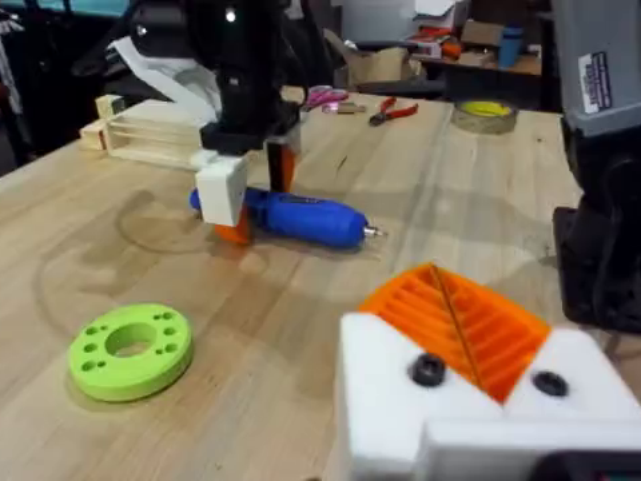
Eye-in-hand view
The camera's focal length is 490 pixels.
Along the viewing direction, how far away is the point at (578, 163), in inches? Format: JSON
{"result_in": 15.2}
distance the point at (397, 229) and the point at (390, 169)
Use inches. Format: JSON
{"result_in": 6.3}
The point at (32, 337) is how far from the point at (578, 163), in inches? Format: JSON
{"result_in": 18.2}
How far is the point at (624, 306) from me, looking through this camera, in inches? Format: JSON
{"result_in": 16.4}
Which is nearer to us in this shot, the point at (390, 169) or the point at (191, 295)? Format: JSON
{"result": "point at (191, 295)"}
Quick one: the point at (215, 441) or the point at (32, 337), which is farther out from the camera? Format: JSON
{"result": "point at (32, 337)"}
